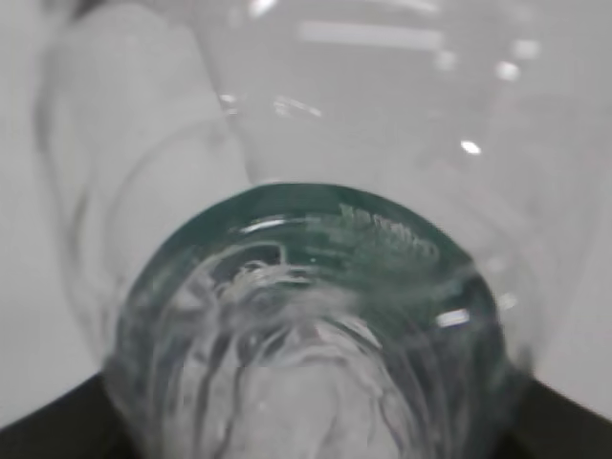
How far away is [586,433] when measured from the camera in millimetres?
61

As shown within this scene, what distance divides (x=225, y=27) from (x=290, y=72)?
60 millimetres

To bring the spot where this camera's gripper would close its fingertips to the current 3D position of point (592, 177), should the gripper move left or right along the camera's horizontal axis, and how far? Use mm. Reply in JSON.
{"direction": "right", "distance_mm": 205}

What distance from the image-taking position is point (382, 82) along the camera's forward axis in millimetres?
342

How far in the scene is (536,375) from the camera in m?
0.35

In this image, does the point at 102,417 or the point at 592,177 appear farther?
the point at 592,177

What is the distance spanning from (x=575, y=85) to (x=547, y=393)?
341 mm

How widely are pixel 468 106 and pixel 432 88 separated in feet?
0.10

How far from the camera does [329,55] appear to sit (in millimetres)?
345

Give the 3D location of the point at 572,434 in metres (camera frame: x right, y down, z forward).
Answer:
(0.034, 0.029, 0.061)

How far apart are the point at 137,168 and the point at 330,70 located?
15.4 centimetres

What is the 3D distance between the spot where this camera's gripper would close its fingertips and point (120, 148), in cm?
25.3

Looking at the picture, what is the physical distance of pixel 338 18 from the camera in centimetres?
35.0

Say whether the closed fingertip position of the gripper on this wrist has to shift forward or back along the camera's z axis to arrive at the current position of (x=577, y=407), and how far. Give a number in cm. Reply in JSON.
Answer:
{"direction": "back", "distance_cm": 5.4}

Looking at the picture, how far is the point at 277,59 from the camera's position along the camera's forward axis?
34.6 centimetres

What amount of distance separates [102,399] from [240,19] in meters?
0.33

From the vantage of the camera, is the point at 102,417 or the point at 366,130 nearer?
the point at 102,417

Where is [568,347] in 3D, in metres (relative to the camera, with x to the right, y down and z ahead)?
(0.190, 0.099, 0.345)

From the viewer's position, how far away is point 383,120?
33.8 centimetres

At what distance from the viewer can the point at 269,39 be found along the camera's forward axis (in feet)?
1.14

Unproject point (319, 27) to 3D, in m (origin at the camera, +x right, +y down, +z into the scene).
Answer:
(0.009, -0.137, 0.349)

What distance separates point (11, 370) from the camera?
344 mm

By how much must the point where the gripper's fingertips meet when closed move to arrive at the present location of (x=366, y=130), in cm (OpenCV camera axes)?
(4.3, -8.4, 21.5)

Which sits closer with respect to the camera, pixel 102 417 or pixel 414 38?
pixel 102 417

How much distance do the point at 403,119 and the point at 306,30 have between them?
98 millimetres
